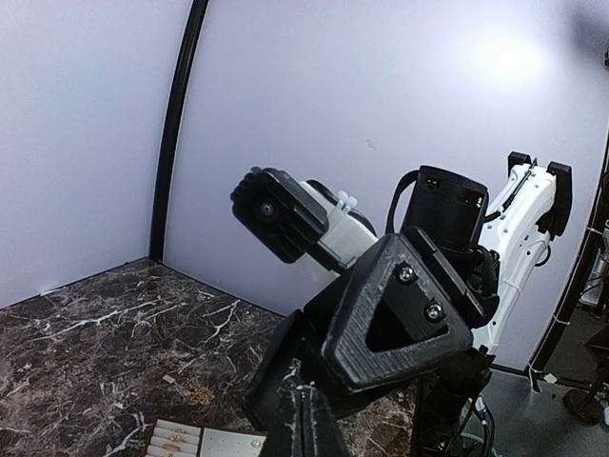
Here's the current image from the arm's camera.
Which has the larger distance to the camera, the spot at pixel <33, 93> or the spot at pixel <102, 77>? The spot at pixel <102, 77> is more distant.
depth from camera for the spot at pixel <327, 109> I'd estimate 25.7 inches.
How far into the scene is the spot at pixel <59, 102>, counting from the camera? It's 18.7 inches away.
Could you work out the distance between the spot at pixel <127, 225> and the spot at pixel <450, 47>? 33.4 inches
